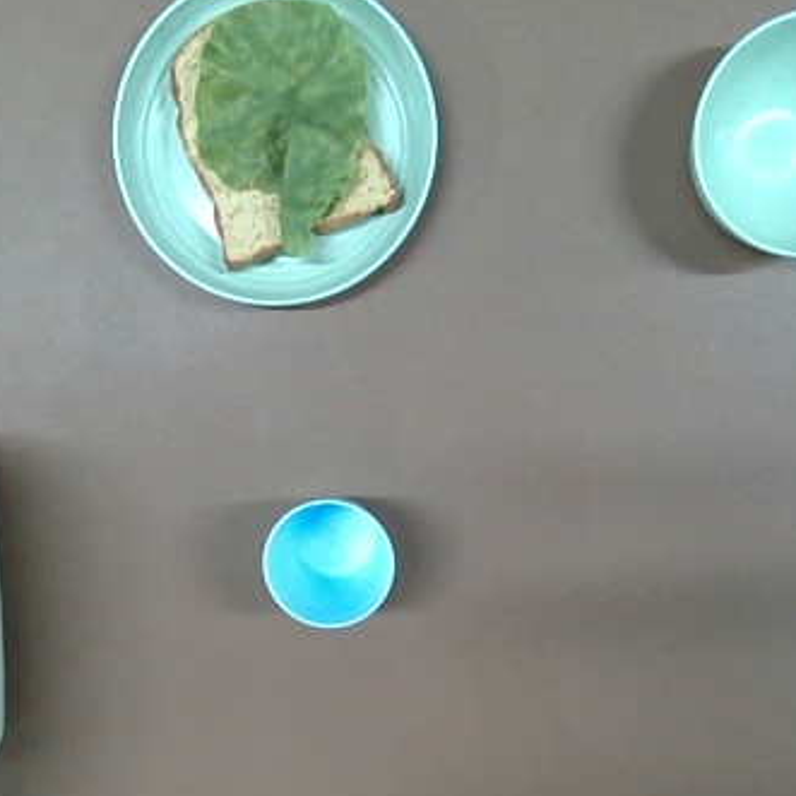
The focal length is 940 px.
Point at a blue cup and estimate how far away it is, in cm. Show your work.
Pixel: (325, 559)
Edge pixels: (263, 562), (393, 562)
Size in the image = 393 − 263 = 130 px
Real size ≈ 8.2 cm
Depth = focal length × real size / size in the image = 940 × 8.2 / 130 = 59.3 cm
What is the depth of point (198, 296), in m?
0.607
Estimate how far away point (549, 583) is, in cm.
62.7
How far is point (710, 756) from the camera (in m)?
0.641
